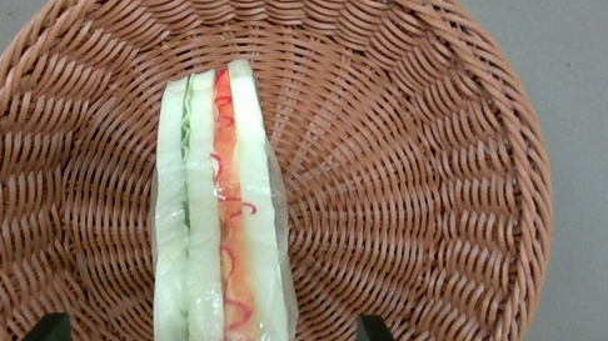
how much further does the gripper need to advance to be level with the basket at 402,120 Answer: 0.119 meters.
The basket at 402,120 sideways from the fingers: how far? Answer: Just about 0.096 meters to the right.
